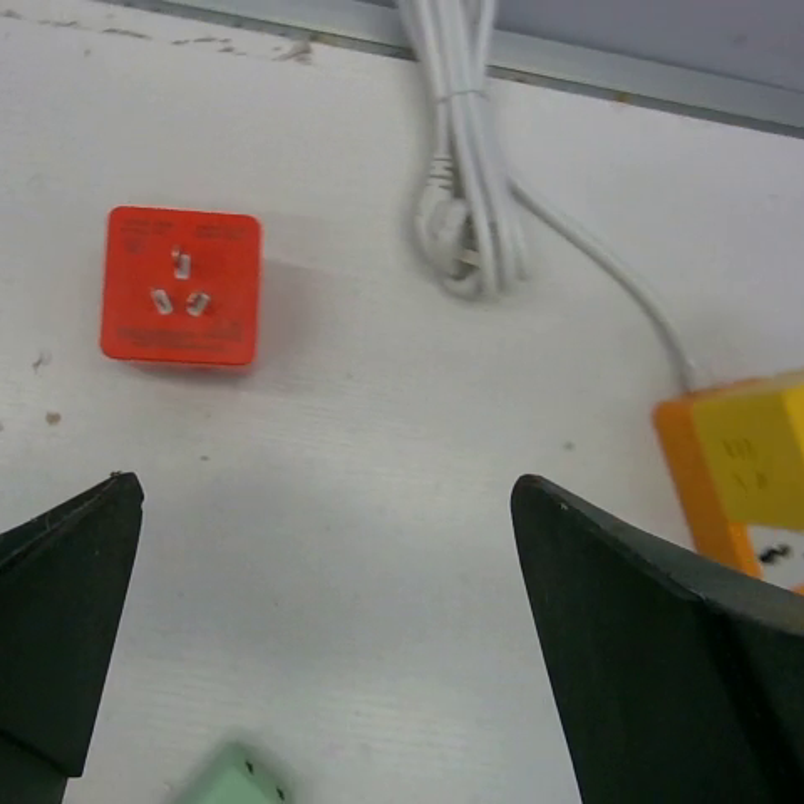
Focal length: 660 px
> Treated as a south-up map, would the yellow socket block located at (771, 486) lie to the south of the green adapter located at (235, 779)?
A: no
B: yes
B
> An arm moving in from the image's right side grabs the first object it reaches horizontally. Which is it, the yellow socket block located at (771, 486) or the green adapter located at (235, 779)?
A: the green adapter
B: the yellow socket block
B
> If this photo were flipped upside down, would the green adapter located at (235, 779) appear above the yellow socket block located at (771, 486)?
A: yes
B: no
A
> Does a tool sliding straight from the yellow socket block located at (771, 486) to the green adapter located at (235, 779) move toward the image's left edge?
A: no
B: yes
B
